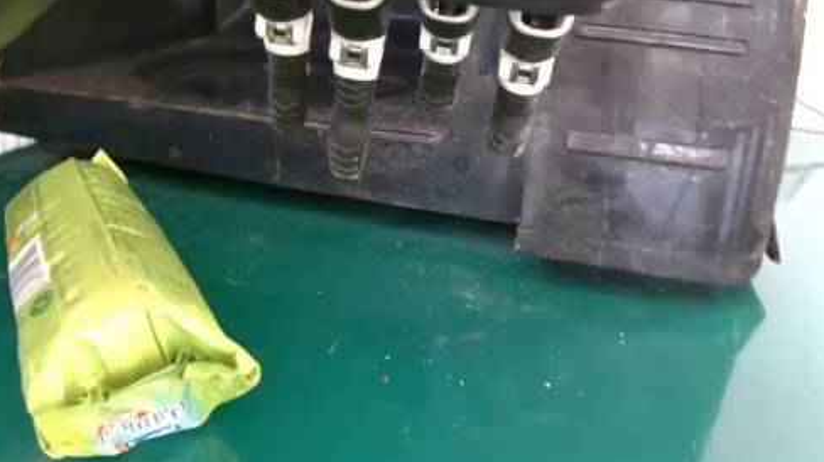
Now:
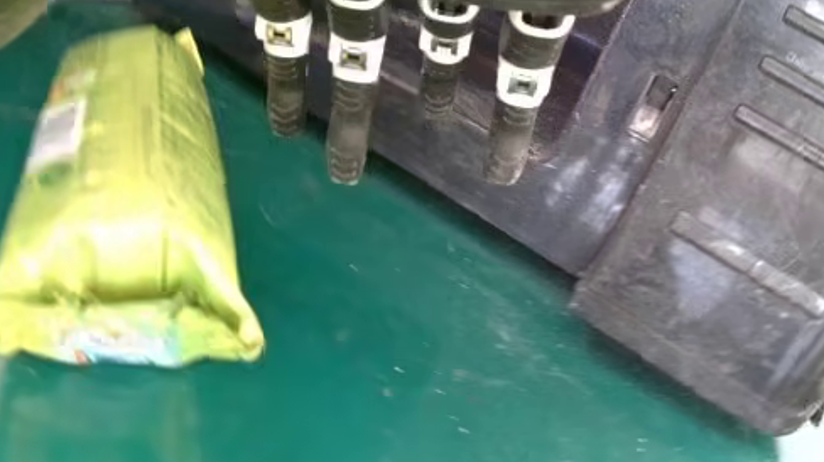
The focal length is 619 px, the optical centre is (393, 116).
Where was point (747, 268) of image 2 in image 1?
[645, 155]
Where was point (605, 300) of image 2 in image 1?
[540, 232]
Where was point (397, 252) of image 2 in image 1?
[352, 266]
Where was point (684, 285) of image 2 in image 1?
[601, 190]
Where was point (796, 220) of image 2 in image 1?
[667, 97]
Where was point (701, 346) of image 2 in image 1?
[639, 235]
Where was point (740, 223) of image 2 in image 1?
[622, 120]
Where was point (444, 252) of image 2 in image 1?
[393, 250]
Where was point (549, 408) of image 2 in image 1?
[530, 338]
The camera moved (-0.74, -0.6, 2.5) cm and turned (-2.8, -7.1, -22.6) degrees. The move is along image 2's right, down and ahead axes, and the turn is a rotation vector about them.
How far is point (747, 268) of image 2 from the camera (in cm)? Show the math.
Match in image 1: (645, 155)
Lens distortion: too large to triangulate
Depth by eye ≈ 17.0 cm
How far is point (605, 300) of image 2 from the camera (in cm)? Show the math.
Match in image 1: (540, 232)
Lens distortion: too large to triangulate
Depth by eye ≈ 19.4 cm
